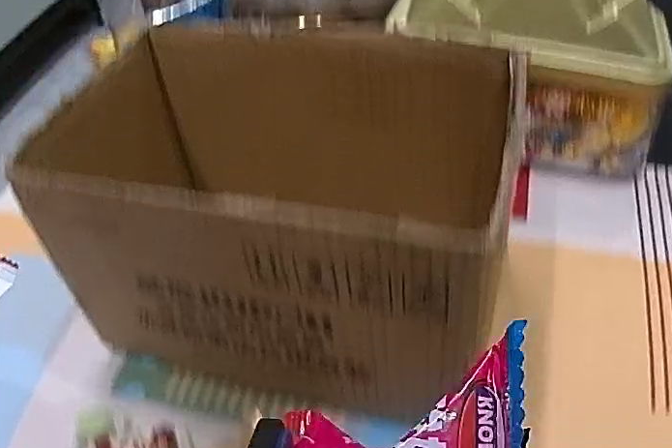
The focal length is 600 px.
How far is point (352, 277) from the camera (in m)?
0.222
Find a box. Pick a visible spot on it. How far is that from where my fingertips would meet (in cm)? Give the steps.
Where the fingertips would meet: pixel (382, 438), depth ~ 12.9 cm
Box: pixel (301, 243), depth ~ 21.5 cm
Ahead = object depth - fingertip depth = 21.5 - 12.9 = 8.6 cm
Right of the fingertips ~ -2.9 cm
Down from the fingertips ~ -4.8 cm
Straight-line distance = sqrt(ahead**2 + right**2 + down**2) = sqrt(8.6**2 + (-2.9)**2 + (-4.8)**2) = 10.3 cm
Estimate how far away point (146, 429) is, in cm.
32.5
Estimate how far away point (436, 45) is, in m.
0.294
